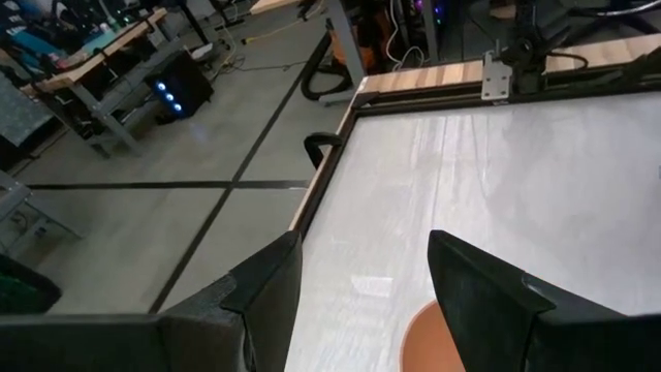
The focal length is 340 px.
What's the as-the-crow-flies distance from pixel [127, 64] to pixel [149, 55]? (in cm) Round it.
25 cm or so.
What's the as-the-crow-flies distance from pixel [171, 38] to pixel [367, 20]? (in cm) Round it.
230 cm or so.
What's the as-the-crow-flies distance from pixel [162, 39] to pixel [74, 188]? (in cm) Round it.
180 cm or so.
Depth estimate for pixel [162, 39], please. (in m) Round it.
Depth: 3.63 m.
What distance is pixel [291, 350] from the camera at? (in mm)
Depth: 487 mm.
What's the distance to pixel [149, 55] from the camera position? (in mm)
The depth is 3473 mm.
